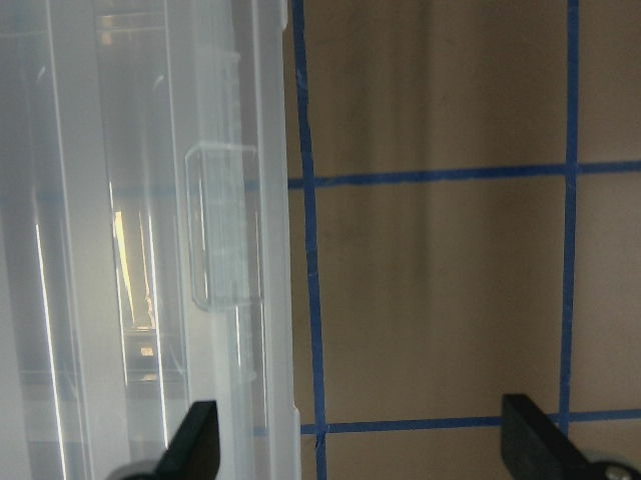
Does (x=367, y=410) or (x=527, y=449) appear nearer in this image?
(x=527, y=449)

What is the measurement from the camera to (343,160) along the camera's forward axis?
419mm

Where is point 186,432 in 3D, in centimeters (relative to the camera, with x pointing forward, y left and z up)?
(12.5, 3.6, -5.2)

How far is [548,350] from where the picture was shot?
0.445 metres

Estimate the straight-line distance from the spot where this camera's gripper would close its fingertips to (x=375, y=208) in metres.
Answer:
0.282

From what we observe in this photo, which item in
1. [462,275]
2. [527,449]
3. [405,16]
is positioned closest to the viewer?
[527,449]

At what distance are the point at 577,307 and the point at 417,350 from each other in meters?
0.156

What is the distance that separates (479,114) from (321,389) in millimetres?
295

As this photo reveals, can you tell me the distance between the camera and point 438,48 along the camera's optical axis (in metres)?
0.404

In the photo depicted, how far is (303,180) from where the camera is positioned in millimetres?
422

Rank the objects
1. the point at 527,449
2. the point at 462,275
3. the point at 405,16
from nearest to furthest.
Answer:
the point at 527,449
the point at 405,16
the point at 462,275

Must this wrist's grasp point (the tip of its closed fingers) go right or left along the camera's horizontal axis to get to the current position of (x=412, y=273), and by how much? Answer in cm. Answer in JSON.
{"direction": "right", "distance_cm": 7.2}

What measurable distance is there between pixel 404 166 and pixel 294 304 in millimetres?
163

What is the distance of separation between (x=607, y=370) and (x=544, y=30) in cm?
32.2

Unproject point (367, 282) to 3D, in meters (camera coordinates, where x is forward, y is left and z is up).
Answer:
(0.436, -0.042, -0.040)

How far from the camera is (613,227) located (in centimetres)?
42.7

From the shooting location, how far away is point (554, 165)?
1.373 ft

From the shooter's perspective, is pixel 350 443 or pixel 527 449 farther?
pixel 350 443

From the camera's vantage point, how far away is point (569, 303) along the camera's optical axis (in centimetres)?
43.8

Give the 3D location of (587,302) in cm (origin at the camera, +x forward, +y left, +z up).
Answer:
(43.8, -24.9, -5.9)

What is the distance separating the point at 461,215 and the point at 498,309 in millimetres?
97

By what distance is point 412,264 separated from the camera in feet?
1.422

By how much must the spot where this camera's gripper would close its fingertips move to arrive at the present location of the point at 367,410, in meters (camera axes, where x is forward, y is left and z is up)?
(0.295, -0.032, -0.109)

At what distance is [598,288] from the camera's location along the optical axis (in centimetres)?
43.5

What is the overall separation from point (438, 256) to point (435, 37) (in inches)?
7.62

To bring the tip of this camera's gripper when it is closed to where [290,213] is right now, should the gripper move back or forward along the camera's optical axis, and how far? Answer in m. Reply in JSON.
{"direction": "forward", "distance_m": 0.266}

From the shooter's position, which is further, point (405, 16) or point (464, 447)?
point (464, 447)
